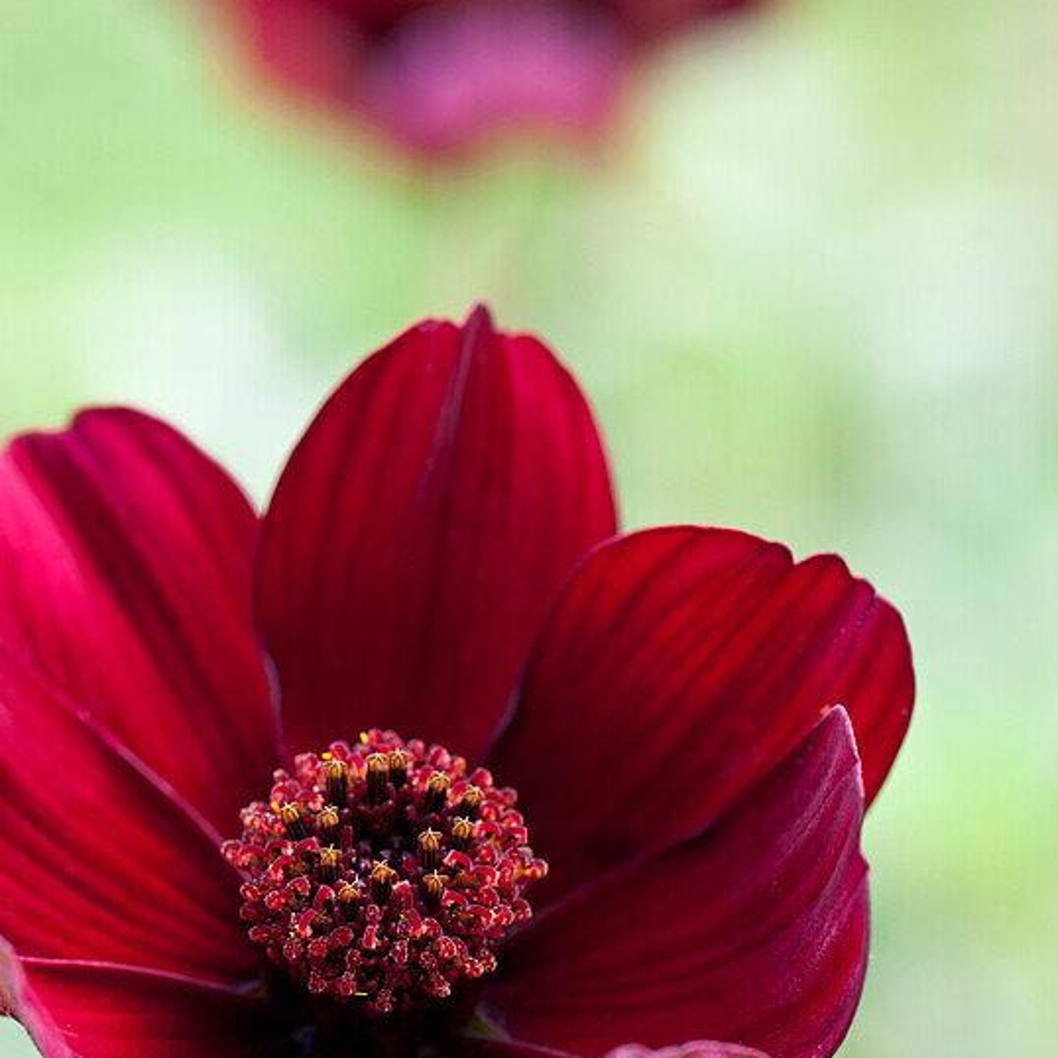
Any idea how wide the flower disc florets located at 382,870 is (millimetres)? About 12 millimetres
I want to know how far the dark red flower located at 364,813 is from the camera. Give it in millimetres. About 130 millimetres
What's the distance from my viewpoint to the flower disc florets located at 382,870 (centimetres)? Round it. About 13 centimetres
